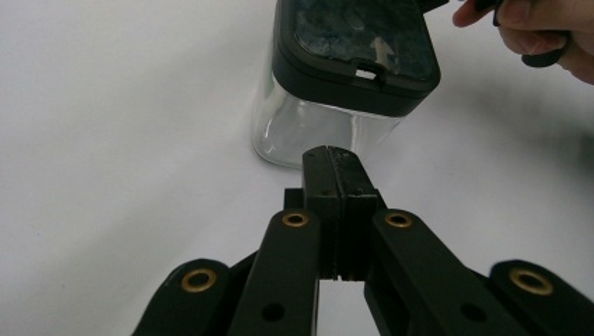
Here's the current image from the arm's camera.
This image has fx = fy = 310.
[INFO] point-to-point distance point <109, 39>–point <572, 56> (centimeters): 31.9
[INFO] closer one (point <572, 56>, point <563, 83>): point <572, 56>
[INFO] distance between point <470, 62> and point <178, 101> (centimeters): 27.4
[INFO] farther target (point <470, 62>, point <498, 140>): point <470, 62>
